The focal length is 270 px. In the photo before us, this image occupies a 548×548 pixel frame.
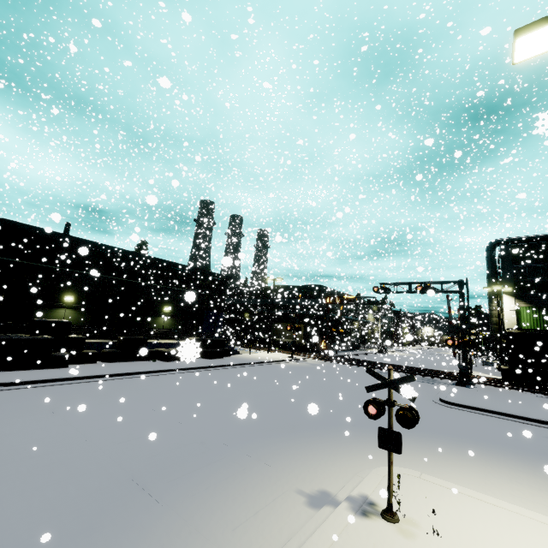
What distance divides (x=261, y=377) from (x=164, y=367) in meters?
7.10

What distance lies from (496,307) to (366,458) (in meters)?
32.6

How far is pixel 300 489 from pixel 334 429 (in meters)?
4.75

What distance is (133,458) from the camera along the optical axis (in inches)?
298

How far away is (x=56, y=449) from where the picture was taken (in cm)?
773

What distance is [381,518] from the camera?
5.55 m

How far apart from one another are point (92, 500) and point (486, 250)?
41.5m

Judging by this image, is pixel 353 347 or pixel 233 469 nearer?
pixel 233 469

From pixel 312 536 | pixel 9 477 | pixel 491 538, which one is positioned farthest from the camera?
pixel 9 477

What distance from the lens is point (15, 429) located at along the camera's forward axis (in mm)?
8734

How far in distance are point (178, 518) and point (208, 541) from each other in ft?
2.88

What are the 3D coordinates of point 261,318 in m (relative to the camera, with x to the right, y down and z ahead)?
(-2.34, 8.32, 51.72)

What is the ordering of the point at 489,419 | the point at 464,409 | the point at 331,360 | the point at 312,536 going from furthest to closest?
the point at 331,360
the point at 464,409
the point at 489,419
the point at 312,536

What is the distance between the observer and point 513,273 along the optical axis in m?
31.0

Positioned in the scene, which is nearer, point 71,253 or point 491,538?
point 491,538

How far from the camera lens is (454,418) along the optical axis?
14.1 metres

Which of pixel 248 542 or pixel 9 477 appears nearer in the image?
pixel 248 542

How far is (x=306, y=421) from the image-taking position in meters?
11.7

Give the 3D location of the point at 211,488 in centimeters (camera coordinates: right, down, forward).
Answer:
(-149, 509, 651)

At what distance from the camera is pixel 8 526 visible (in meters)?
4.91

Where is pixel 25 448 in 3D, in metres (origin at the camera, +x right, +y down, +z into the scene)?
(-6.93, 4.86, 7.64)

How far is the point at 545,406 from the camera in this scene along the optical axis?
8016 millimetres

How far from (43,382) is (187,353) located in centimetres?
1713
